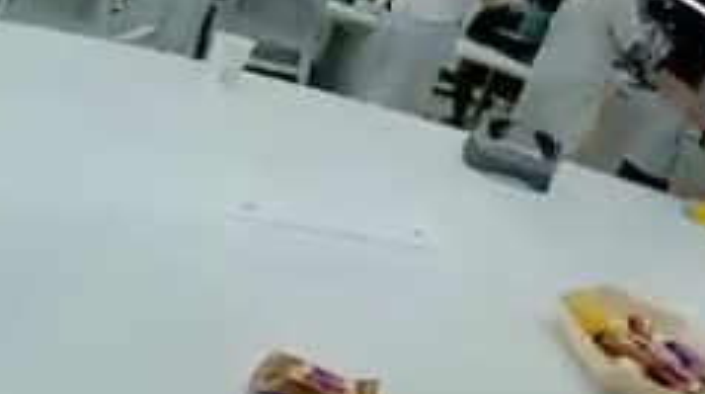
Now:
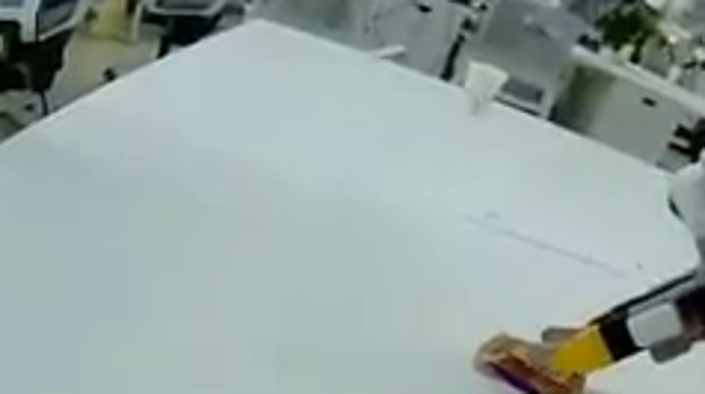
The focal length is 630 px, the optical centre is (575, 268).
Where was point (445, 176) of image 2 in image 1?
[194, 168]
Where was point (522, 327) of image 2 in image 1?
[295, 342]
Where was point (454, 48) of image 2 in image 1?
[206, 21]
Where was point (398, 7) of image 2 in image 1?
out of view
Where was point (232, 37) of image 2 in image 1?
out of view
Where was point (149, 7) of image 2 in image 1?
out of view
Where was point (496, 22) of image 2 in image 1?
out of view
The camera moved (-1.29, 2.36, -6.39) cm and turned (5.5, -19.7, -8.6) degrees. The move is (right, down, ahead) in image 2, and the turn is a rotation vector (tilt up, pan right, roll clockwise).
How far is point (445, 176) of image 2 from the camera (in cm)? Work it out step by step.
Same point in image 1: (194, 168)
Lens distortion: too large to triangulate
Estimated depth ≈ 75.6 cm
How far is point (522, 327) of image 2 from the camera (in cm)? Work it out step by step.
Same point in image 1: (295, 342)
Lens distortion: too large to triangulate
Estimated depth ≈ 53.5 cm
